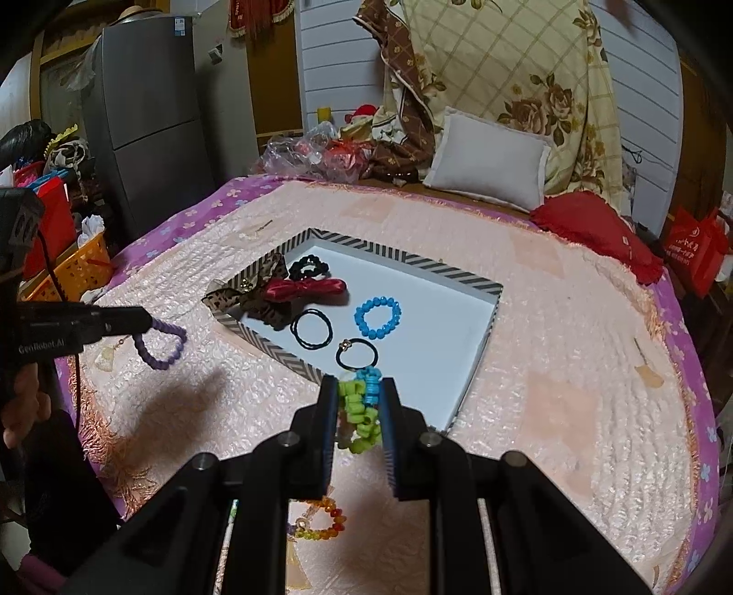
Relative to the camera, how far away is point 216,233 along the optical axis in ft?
1.89

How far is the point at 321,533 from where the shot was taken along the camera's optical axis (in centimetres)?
17.0

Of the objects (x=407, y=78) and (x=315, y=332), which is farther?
(x=407, y=78)

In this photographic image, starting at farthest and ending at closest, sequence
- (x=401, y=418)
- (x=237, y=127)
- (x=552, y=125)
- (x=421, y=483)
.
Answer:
(x=237, y=127)
(x=552, y=125)
(x=401, y=418)
(x=421, y=483)

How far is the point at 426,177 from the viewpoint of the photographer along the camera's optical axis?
0.85 meters

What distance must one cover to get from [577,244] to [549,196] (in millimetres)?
443

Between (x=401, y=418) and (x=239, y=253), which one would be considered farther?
(x=239, y=253)

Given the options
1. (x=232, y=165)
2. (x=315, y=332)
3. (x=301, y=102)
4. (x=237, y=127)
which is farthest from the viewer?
(x=232, y=165)

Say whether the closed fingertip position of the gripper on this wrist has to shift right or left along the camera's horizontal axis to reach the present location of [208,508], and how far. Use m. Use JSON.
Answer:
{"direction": "left", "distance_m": 0.036}

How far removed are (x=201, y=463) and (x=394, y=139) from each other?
1.05 m

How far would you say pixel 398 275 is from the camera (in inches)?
16.01

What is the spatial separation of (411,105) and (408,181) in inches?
11.88

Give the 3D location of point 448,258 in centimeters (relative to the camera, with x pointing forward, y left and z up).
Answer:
(44.9, -15.9, 9.2)

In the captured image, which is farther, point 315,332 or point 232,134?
point 232,134

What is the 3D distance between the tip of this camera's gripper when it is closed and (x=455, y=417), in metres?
0.12

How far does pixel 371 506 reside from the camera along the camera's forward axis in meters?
0.19

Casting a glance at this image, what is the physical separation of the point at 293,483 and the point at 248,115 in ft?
5.75

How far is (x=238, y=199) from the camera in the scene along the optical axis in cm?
72.5

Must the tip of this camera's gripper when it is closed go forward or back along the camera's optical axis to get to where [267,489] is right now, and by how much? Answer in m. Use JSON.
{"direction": "back", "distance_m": 0.075}

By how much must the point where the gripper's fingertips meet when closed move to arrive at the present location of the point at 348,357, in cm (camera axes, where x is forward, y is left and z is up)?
(17.4, 0.7, -1.2)

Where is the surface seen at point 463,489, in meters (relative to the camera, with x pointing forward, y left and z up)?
(0.053, -0.026, -0.042)

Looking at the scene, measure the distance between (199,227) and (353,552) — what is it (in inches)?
29.43

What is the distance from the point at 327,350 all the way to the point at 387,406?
220 millimetres

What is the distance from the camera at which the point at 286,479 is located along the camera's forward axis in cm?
6.3

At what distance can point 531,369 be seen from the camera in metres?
0.27

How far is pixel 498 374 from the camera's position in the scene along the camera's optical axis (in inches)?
10.78

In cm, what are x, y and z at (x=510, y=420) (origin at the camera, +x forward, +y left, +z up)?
(23.1, -15.4, -10.7)
